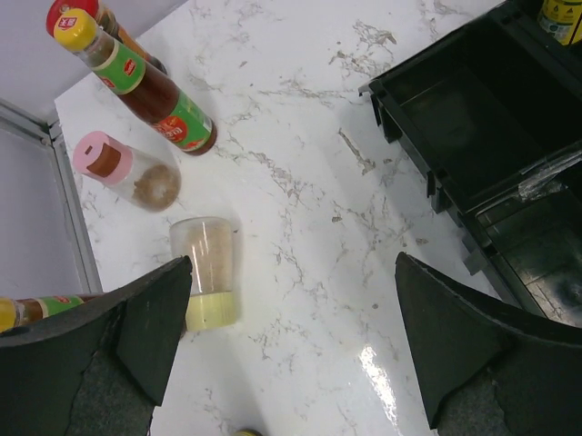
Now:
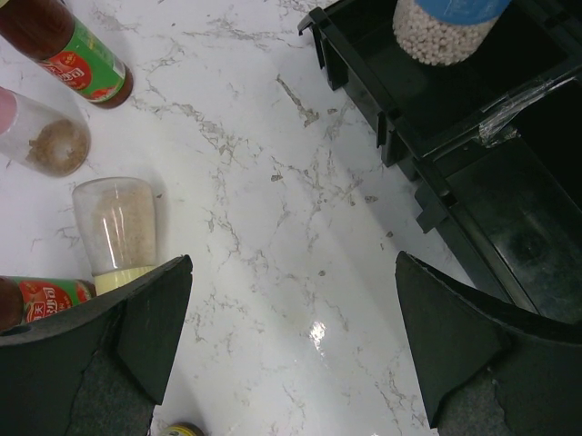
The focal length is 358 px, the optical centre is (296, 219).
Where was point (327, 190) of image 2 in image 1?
[382, 232]
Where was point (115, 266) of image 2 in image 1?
[200, 291]
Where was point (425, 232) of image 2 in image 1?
[471, 274]
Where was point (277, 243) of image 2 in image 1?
[336, 277]
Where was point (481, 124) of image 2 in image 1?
[520, 185]
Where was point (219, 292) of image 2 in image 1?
[284, 317]
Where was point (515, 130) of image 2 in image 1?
[559, 184]
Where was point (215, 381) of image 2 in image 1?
[278, 396]
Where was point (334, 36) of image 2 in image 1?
[389, 104]
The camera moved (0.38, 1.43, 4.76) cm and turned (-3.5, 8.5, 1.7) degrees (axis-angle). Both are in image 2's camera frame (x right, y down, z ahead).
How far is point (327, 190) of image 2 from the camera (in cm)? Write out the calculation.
Same point in image 1: (382, 232)
Lens distortion: small
Without the rotation = (382, 232) rotated by (3.5, -8.5, -1.7) degrees = (327, 208)
Disparity in y = 208 − 190 = 18 px
Pixels from centre = 208 − 219 = -11 px
Depth = (focal length × move down − pixels from centre × move ahead) ÷ disparity = (358 × 1.43 − (-11) × 4.76) ÷ 18 = (511.94 − (-52.36)) ÷ 18 = 564.3 ÷ 18 = 31.3 cm
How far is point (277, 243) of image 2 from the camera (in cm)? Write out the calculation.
Same point in image 1: (336, 277)
Lens distortion: small
Without the rotation = (336, 277) rotated by (3.5, -8.5, -1.7) degrees = (284, 254)
Disparity in y = 254 − 243 = 11 px
Pixels from centre = 254 − 219 = 35 px
Depth = (focal length × move down − pixels from centre × move ahead) ÷ disparity = (358 × 1.43 − 35 × 4.76) ÷ 11 = (511.94 − 166.6) ÷ 11 = 345.34 ÷ 11 = 31.4 cm
